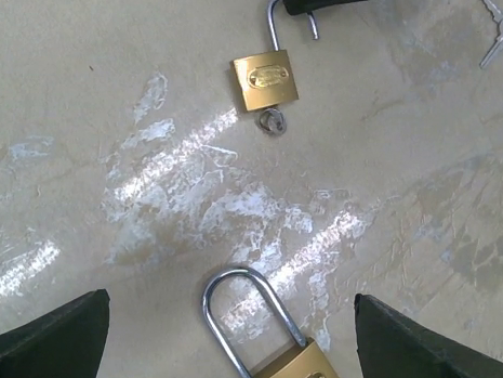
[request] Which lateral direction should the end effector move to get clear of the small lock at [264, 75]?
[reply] Left
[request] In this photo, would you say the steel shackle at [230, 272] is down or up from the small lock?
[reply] Down
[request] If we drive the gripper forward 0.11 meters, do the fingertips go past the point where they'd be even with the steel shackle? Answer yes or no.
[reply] Yes
